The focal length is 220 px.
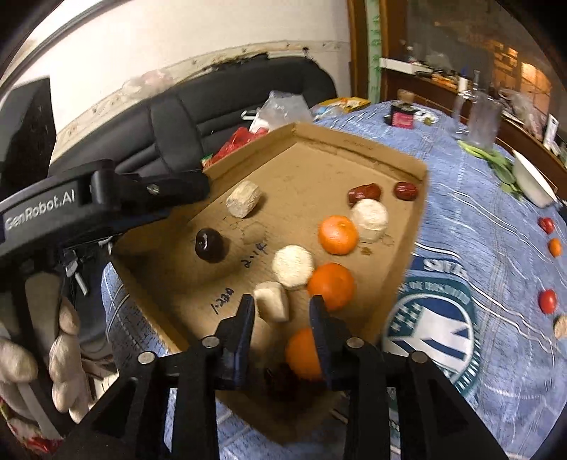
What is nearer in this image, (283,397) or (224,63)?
(283,397)

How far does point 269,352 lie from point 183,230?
0.486 ft

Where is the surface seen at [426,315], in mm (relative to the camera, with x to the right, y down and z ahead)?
(121, 59, 142)

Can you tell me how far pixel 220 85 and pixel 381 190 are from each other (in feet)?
3.295

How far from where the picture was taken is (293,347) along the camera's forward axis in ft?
0.397

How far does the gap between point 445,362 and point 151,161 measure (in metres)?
1.080

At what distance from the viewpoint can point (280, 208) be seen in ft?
0.725

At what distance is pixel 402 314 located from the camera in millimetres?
148

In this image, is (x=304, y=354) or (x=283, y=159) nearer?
(x=304, y=354)

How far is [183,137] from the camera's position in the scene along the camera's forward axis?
2.695ft

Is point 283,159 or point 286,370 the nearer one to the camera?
point 286,370

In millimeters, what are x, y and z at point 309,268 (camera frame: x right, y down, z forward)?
(21, 17, 152)

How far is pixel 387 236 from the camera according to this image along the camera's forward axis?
194 mm

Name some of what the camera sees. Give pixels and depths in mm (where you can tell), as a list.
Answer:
- orange (303, 354): 115 mm
- blue tablecloth (478, 219)

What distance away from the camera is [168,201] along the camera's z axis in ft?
0.317

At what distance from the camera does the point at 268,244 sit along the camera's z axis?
19.3cm

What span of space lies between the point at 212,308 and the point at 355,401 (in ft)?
0.442

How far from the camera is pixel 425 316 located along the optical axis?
0.467 feet
